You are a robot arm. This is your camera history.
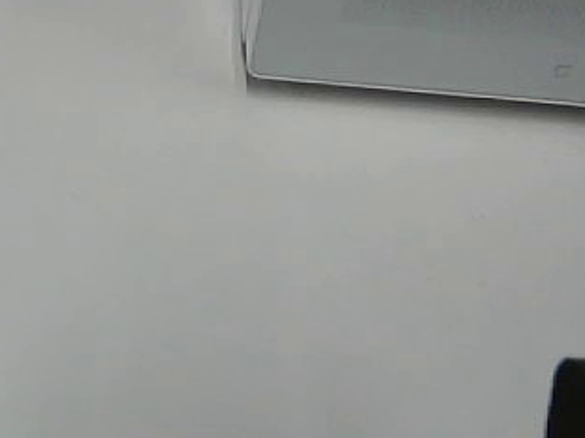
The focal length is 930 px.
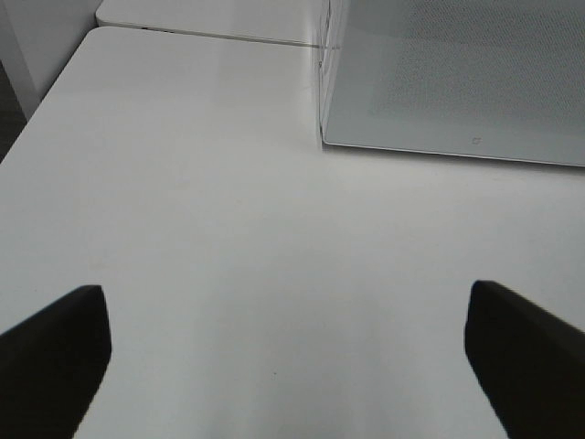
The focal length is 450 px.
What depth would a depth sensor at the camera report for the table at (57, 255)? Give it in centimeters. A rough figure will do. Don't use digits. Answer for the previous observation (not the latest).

forty-six centimetres

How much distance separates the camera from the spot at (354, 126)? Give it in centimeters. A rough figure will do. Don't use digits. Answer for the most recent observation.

fifty-four centimetres

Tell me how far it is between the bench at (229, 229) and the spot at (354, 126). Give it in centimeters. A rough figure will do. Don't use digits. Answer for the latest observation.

twenty centimetres

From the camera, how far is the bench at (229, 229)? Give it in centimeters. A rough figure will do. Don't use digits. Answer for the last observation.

forty-seven centimetres

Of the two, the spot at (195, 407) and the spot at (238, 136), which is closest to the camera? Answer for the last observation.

the spot at (195, 407)

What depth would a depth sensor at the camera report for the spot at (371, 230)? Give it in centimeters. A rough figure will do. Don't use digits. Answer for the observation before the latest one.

fifty centimetres

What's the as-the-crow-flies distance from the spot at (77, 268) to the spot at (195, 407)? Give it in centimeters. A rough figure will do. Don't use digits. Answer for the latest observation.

eighteen centimetres

